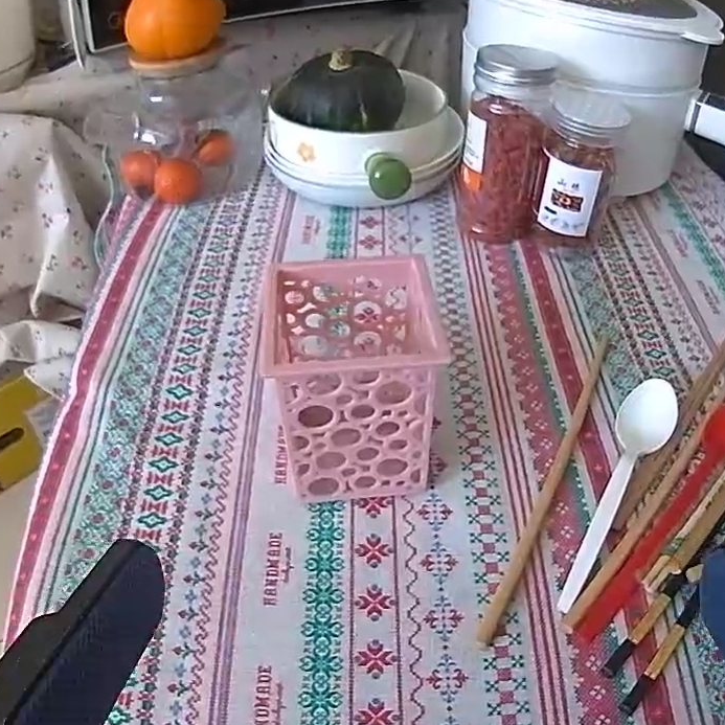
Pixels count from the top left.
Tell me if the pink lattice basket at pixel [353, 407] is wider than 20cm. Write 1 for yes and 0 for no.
0
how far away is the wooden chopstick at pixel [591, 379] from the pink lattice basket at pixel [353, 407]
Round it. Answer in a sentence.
My estimate is 18cm.
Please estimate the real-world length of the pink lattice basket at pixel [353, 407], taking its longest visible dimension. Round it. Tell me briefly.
Roughly 12cm at its longest.
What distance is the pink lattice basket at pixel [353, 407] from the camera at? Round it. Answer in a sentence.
I'd say 28cm.
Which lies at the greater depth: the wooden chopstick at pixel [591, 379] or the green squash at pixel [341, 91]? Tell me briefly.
The green squash, I'd say.
